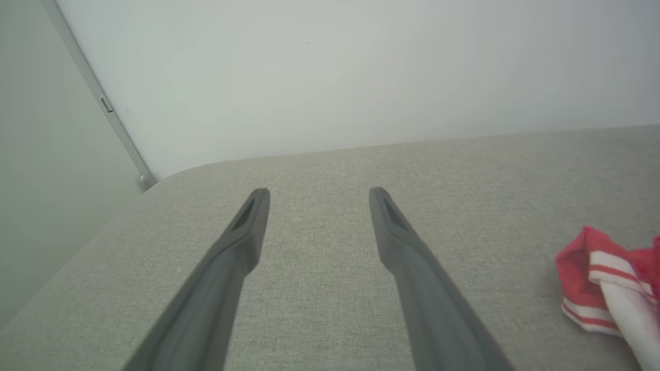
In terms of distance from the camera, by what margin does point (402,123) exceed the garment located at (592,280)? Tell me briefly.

Just about 45.6 cm.

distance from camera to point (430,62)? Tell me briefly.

Maybe 52.3 cm.

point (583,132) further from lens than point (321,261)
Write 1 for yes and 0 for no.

1

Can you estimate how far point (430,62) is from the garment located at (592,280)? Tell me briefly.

48.7 cm or so.

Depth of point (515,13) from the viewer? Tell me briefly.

Roughly 45.9 cm.

